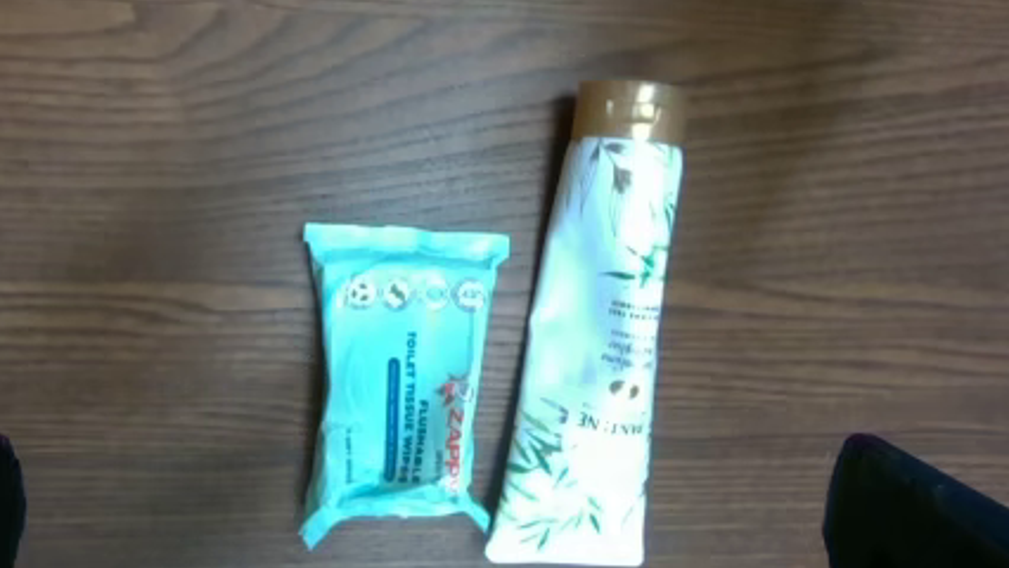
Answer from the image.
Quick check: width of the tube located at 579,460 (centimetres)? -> 5.4 centimetres
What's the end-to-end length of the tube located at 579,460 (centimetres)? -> 20.6 centimetres
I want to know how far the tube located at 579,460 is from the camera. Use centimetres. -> 31.6 centimetres
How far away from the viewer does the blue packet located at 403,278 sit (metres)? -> 0.320 metres
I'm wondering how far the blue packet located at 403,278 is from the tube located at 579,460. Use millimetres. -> 104 millimetres
